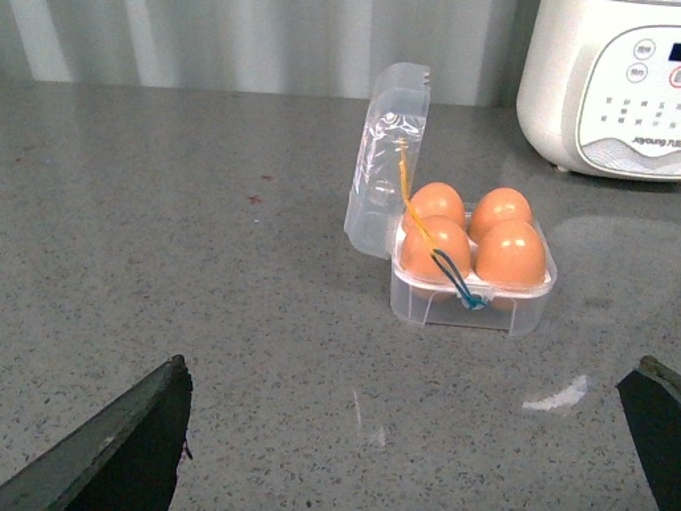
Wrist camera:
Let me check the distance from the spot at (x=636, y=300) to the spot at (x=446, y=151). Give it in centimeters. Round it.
roughly 29 centimeters

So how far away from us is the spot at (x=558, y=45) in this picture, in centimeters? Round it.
roughly 48 centimeters

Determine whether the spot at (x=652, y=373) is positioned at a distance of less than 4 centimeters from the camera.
nope

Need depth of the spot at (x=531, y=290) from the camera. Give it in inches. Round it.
roughly 12 inches

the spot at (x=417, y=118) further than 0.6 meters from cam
nope

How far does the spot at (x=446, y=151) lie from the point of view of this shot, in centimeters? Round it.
roughly 59 centimeters

